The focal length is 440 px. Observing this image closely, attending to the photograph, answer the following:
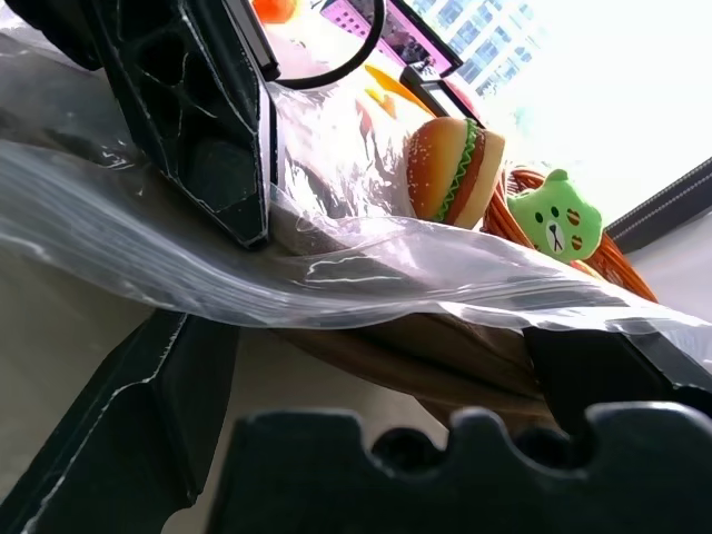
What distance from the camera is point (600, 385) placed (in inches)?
2.92

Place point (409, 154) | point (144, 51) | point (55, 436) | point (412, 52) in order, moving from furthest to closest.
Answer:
point (412, 52) → point (409, 154) → point (144, 51) → point (55, 436)

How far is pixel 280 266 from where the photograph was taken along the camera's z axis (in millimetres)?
84

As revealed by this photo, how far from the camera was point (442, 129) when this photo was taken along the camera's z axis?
0.31m

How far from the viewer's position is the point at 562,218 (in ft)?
1.17

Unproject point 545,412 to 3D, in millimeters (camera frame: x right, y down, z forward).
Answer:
(40, 30, 91)

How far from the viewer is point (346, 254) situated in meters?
0.09

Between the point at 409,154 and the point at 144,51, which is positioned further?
the point at 409,154

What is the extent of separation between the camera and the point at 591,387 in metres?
0.08

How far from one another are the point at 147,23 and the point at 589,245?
37.9 cm

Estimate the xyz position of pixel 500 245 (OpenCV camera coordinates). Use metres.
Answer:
(0.033, -0.005, 0.098)

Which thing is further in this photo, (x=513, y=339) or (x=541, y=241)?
(x=541, y=241)

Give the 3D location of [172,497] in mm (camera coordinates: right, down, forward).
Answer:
(-28, 37, 69)

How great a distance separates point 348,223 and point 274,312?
32 millimetres

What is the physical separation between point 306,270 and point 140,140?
0.04m

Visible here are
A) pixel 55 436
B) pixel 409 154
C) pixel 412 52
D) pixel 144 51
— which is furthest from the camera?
pixel 412 52

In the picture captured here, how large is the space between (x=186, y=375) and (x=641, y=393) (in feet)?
0.23

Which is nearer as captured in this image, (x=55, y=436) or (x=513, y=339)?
(x=55, y=436)

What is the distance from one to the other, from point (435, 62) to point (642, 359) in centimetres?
78.5

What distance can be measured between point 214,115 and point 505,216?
26.3cm

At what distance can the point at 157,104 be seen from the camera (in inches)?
3.14

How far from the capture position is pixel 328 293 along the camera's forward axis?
0.271ft

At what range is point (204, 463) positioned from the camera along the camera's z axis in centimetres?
7.2
